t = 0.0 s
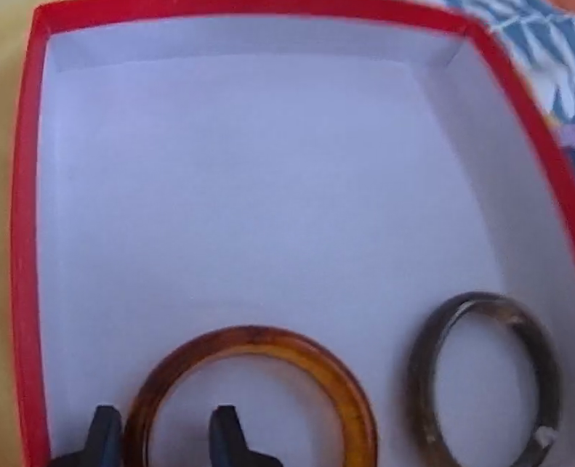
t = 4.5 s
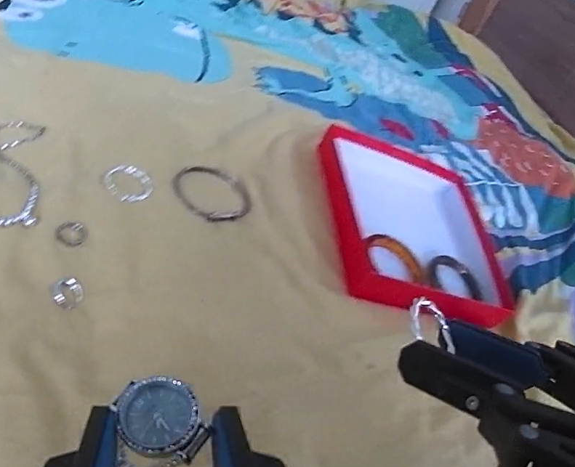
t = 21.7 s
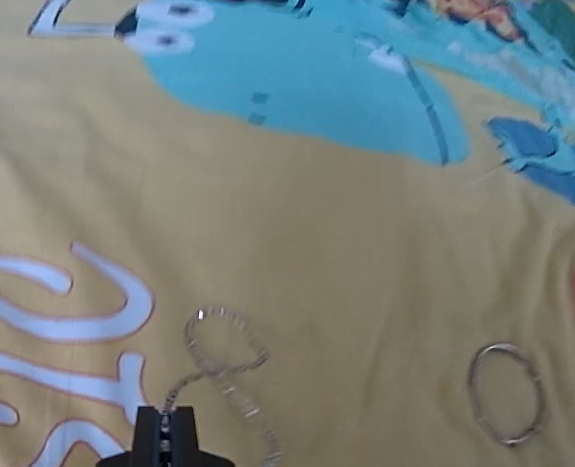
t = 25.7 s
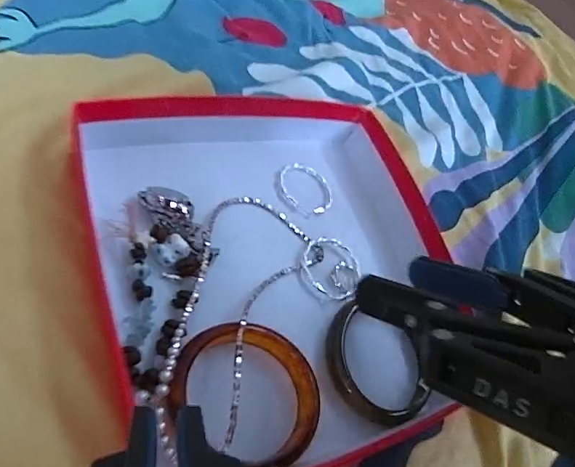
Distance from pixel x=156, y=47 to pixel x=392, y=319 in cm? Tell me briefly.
Looks like 26.3 centimetres.
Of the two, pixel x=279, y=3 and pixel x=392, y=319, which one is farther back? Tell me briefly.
Pixel x=279, y=3, I'd say.
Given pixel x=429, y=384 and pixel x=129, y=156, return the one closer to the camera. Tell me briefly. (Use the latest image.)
Pixel x=429, y=384.
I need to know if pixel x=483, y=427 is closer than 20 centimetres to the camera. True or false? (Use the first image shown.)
true
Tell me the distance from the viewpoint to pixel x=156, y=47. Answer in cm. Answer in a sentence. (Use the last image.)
It's about 31.6 centimetres away.
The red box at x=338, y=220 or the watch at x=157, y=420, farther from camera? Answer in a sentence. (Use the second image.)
The red box, it's more distant.
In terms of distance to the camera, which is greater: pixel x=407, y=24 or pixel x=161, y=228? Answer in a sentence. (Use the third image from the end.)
Pixel x=407, y=24 lies farther out.
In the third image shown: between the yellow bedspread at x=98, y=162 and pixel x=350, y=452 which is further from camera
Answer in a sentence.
The yellow bedspread at x=98, y=162, it's more distant.
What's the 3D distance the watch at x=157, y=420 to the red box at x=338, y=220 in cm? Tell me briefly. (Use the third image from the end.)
Best guess: 33.3 centimetres.
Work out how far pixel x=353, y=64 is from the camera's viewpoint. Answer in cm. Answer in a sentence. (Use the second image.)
It's 81.8 centimetres away.
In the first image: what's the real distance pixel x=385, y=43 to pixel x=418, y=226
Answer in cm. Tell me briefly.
Best guess: 9.5 centimetres.
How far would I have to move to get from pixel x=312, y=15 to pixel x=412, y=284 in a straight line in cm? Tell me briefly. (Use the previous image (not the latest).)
Best guess: 39.7 centimetres.
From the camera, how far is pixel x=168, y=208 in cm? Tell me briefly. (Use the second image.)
About 35.6 centimetres from the camera.
